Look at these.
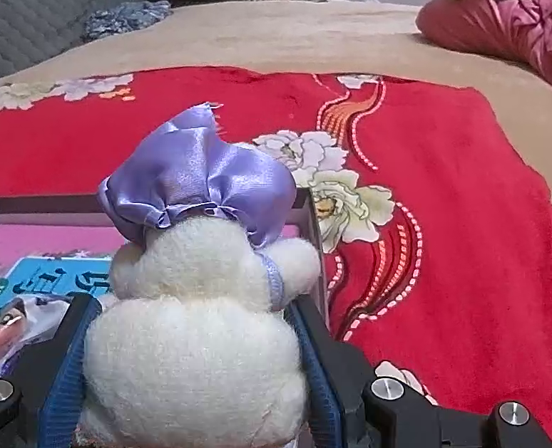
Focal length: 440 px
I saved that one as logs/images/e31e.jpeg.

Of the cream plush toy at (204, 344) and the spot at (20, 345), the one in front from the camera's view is the cream plush toy at (204, 344).
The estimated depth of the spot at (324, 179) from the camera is 0.411 meters.
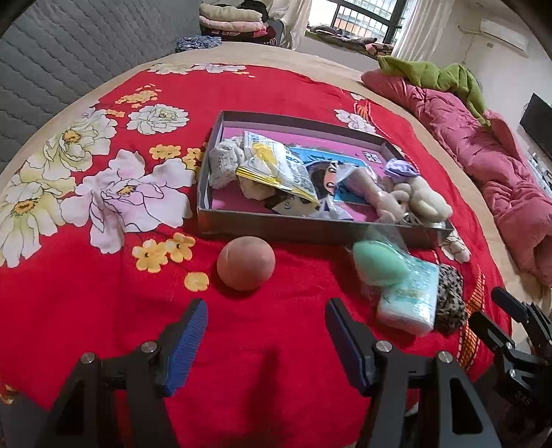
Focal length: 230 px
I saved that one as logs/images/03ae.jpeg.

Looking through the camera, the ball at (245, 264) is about 0.149 meters away.
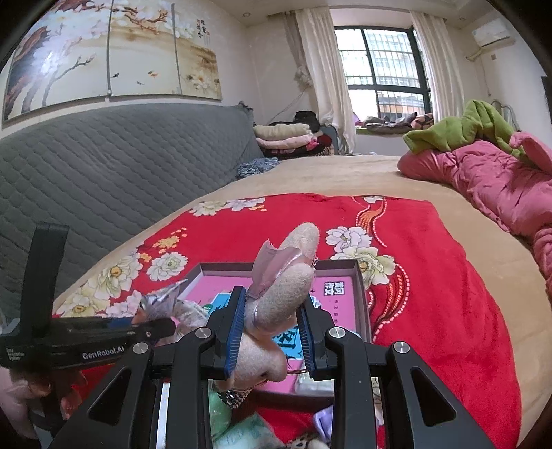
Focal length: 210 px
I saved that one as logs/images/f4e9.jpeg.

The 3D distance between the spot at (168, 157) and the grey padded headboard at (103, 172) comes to 0.358 meters.
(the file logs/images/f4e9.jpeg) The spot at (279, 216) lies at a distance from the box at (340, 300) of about 0.353 meters.
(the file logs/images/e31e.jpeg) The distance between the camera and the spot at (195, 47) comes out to 0.925 meters.
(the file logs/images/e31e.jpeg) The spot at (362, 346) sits 0.232 meters from the camera.
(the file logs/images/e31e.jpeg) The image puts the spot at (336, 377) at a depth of 0.087 meters.
